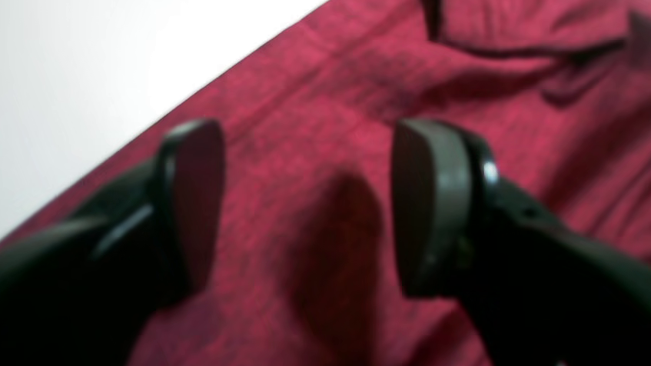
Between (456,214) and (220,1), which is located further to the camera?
(220,1)

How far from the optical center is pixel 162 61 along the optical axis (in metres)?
0.118

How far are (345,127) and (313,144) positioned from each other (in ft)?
0.042

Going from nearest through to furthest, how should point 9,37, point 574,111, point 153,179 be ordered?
point 153,179
point 9,37
point 574,111

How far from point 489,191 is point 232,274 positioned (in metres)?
0.070

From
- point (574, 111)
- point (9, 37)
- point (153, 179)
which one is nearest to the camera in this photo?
point (153, 179)

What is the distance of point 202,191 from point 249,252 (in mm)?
29

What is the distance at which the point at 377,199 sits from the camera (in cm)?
13.3

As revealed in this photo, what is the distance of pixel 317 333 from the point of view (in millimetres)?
117

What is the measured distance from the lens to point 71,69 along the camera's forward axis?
0.109m

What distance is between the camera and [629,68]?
0.167 meters

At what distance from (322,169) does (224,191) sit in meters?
0.030

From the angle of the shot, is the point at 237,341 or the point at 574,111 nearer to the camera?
the point at 237,341

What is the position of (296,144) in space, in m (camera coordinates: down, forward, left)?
(-0.012, 0.128, 0.009)

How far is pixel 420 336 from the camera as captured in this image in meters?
0.127

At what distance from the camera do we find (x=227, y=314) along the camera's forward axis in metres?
0.112

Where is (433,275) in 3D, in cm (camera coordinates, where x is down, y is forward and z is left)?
(2.0, 9.1, -2.3)

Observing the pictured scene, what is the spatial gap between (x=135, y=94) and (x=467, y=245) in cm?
9.4

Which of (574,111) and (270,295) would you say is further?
(574,111)

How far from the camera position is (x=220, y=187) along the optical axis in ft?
0.372

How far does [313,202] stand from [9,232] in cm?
7.8

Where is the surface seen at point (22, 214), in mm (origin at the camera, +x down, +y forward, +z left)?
(8, 99, 74)

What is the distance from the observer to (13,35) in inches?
4.14
